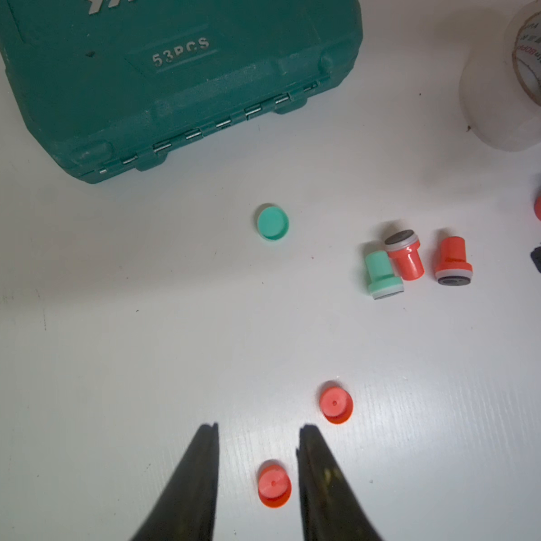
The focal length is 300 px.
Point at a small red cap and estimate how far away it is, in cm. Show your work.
Location: (274, 481)
Edges: (258, 494), (289, 479)
Apparent span = sqrt((289 - 258)**2 + (494 - 479)**2) = 34 px
Real span ~ 2.6 cm
Depth = focal length * real span / apparent span = 300 * 2.6 / 34 = 22.9 cm
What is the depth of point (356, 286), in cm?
25.7
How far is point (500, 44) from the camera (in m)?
0.241
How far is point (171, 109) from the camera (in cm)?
20.3
